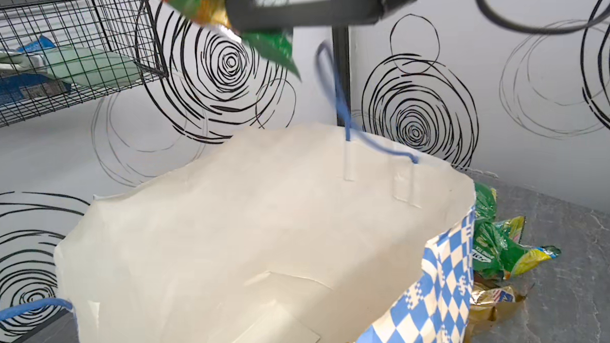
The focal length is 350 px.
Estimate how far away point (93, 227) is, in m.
0.27
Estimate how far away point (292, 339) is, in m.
0.44
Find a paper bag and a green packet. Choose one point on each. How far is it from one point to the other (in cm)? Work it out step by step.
Paper bag: at (293, 248), depth ≈ 42.2 cm
Green packet: at (502, 258), depth ≈ 48.0 cm
Gap across the image ≈ 28.7 cm
Depth gap = 48.0 - 42.2 = 5.8 cm
Straight-line distance = sqrt(gap across the image^2 + depth gap^2) = sqrt(28.7^2 + 5.8^2) = 29.3 cm
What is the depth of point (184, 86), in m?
0.62
